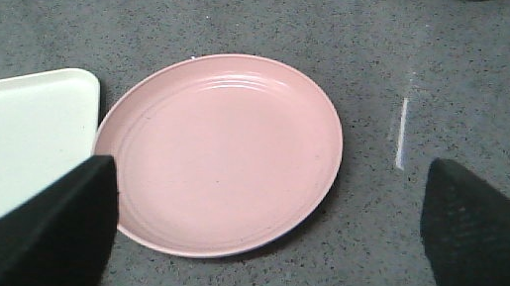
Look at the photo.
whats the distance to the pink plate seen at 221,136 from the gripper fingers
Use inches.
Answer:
12.1 in.
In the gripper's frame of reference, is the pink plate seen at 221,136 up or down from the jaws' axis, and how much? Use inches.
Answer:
Down 5.3 in.
